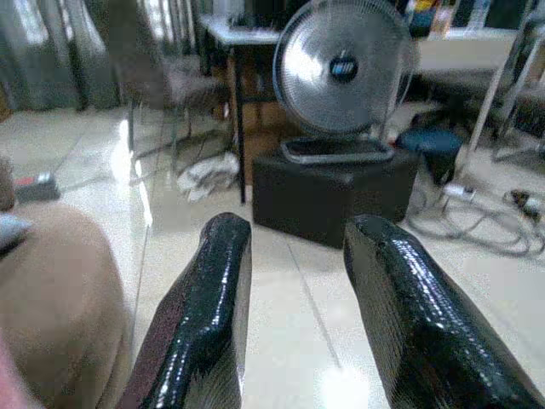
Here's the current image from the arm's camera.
Q: I'm wondering how far the fan near (340, 72) is from the surface at (410, 57).
A: roughly 9.7 in
Q: For the log: distance between the surface at (88, 345) and the surface at (36, 315)?
A: roughly 4.0 in
Q: Range to the fan near (340, 72)?
A: roughly 42.2 in
Q: Which of these two is further from the camera: the surface at (88, 345), the surface at (427, 25)?
A: the surface at (427, 25)
Q: The surface at (410, 57) vs the surface at (36, 315): is the first one nearer the camera?
A: no
Q: Find the real distance, not the image one, between the surface at (68, 359) and the surface at (392, 65).
A: roughly 43.8 in
Q: At what distance from the camera does the surface at (392, 65) appear?
A: roughly 42.9 in
